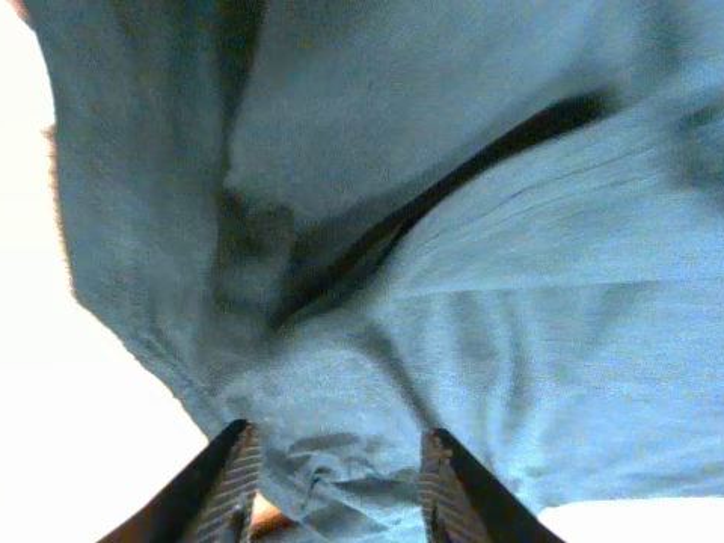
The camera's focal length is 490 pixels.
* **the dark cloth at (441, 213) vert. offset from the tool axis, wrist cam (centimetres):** up: 1.6
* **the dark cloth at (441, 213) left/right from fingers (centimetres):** right: 3.4
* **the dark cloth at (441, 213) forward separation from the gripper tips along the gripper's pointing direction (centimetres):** 9.0
